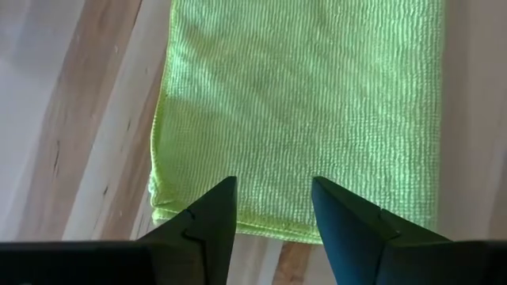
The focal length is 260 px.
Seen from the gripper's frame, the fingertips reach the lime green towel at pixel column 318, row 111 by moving 1.0 in right, 0.9 in up and 1.8 in forward.
